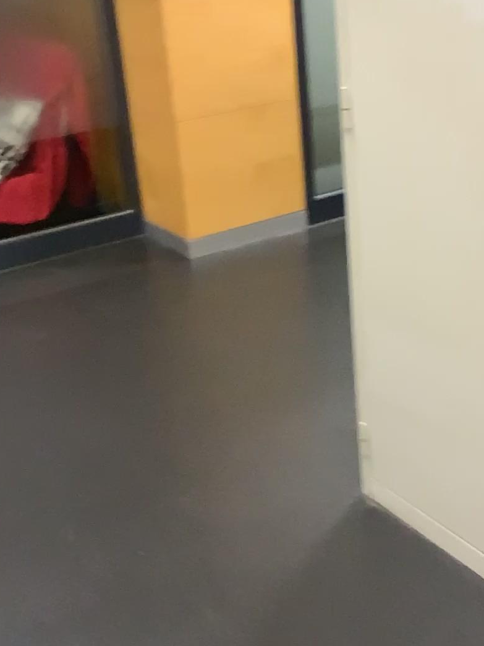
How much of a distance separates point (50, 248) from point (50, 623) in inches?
93.6

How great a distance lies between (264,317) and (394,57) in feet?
5.59

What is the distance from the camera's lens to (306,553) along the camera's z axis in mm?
2248

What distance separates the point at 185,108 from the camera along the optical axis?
3925 millimetres

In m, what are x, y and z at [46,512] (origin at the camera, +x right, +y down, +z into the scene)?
(-0.48, 0.47, 2.49)

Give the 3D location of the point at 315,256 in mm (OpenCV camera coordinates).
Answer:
(302, -270, 4042)

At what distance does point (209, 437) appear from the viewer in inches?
109

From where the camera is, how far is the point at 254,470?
2590 millimetres

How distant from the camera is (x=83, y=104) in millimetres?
4281

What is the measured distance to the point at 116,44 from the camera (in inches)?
164

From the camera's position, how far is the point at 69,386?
312 cm

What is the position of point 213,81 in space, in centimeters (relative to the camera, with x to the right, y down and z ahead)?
(-12, -98, 395)

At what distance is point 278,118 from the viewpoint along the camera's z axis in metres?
4.22

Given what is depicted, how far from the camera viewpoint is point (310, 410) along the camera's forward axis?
2868 mm
